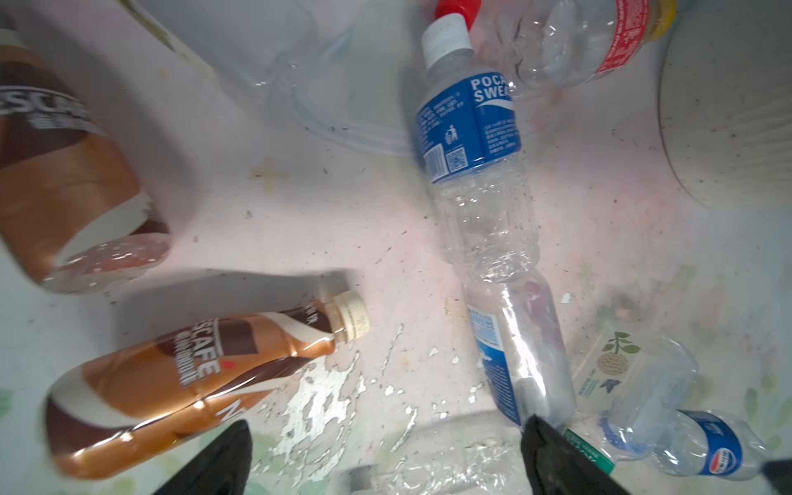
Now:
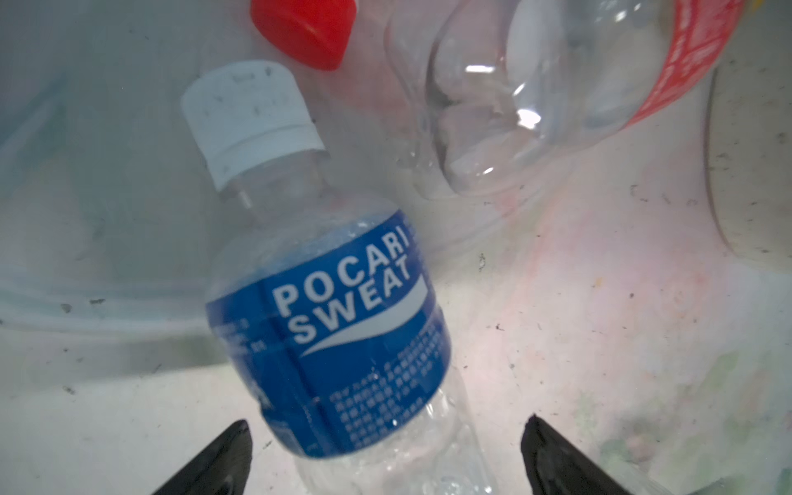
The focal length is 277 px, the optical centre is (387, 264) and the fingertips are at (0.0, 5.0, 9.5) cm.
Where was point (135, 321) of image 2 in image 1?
[358, 142]
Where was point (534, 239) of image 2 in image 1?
[554, 148]
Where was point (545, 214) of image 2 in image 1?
[560, 135]
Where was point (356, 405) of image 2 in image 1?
[492, 133]
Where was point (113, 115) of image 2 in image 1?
[368, 44]
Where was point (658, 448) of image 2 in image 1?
[639, 325]
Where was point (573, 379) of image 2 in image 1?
[578, 249]
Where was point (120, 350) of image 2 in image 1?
[349, 155]
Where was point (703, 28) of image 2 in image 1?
[630, 20]
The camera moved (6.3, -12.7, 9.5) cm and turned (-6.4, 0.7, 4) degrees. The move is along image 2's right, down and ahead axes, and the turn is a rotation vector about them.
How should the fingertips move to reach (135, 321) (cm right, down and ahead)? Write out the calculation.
In image 1: (358, 142)
Lens distortion: small, but non-square pixels can throw off triangulation
Estimated depth ~ 10.4 cm
Right of the camera ~ -9.5 cm
Down from the camera ~ 1.9 cm
Offset = (right, down, depth) - fingertips = (-9.5, 1.9, 10.4) - (0.0, 5.0, 9.5) = (-9.5, -3.1, 0.9) cm
Would the fingertips close on that exact spot? no
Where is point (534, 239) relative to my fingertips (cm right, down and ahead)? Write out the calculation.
In image 1: (554, 148)
Lens distortion: small, but non-square pixels can throw off triangulation
Estimated depth ~ 15.1 cm
Right of the camera = (x - centre x) * depth / focal length = (534 - 387) * 15.1 / 277 = 8.0 cm
Down from the camera = (y - centre y) * depth / focal length = (239 - 264) * 15.1 / 277 = -1.4 cm
Offset = (right, down, depth) - fingertips = (8.0, -1.4, 15.1) - (0.0, 5.0, 9.5) = (8.0, -6.4, 5.6) cm
Would the fingertips close on that exact spot? no
